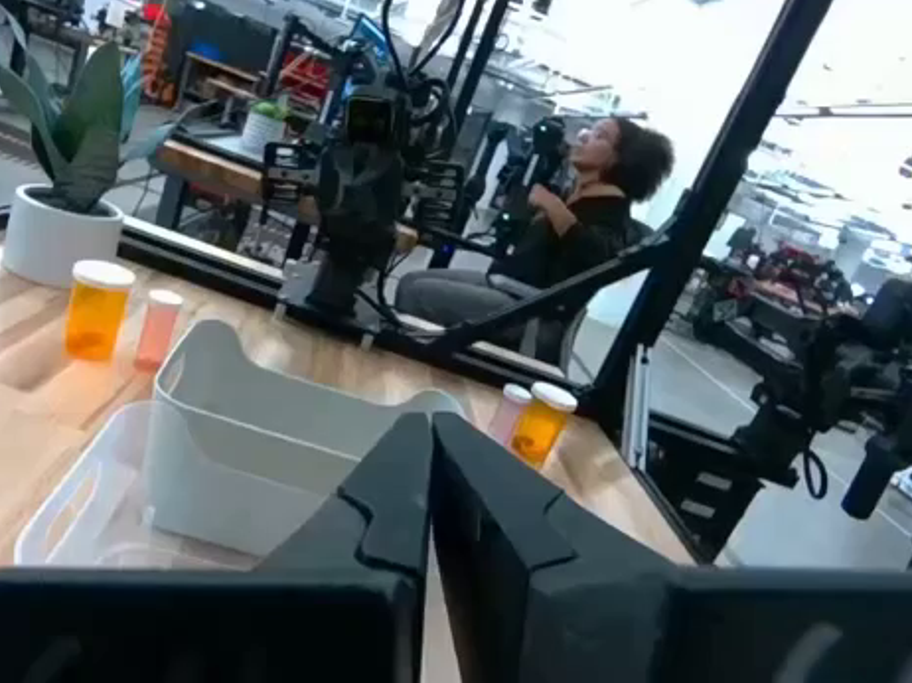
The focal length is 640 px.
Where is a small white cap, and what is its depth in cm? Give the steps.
Pixel: (97, 275)
Edge pixels: (74, 275), (133, 275)
Size in pixels = 133 - 74 = 59 px
Physical size ≈ 4.3 cm
Depth = focal length × physical size / size in pixels = 640 × 4.3 / 59 = 46.6 cm
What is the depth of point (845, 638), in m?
0.036
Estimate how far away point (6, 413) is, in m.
0.399
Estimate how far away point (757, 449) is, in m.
0.825
